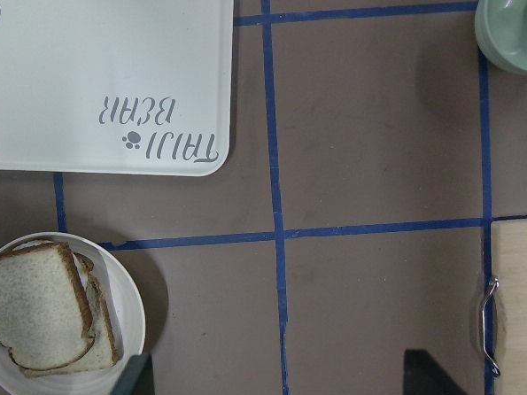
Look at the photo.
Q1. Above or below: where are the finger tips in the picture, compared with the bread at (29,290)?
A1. below

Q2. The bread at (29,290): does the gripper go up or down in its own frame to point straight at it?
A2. down

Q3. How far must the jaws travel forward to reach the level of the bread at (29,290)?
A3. 26.3 cm

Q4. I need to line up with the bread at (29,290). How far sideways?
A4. left by 23.7 cm

